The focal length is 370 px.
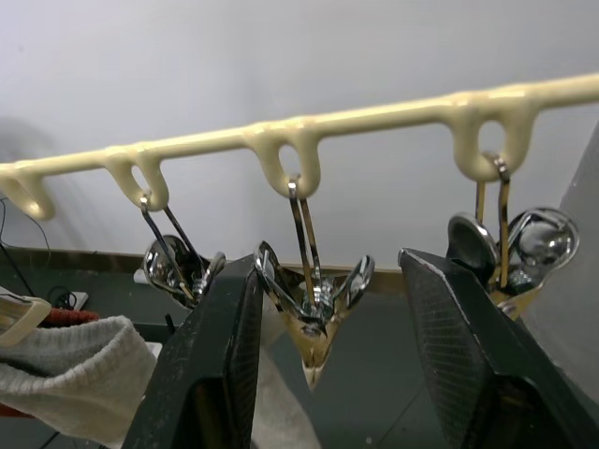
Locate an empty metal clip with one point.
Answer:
(314, 323)

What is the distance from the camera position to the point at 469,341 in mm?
65

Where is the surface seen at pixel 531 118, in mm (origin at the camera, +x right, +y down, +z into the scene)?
(58, -27, 89)

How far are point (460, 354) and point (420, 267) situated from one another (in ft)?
0.086

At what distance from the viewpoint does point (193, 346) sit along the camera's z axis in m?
0.064

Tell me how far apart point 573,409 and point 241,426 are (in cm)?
5.6

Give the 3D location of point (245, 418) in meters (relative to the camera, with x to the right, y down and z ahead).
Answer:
(-0.011, 0.038, 0.072)

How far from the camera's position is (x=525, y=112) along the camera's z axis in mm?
87

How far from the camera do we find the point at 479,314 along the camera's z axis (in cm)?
6.7

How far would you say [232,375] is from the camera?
6.3 cm

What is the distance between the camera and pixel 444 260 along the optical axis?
88mm

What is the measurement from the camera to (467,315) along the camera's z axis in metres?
0.068

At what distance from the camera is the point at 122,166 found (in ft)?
0.363
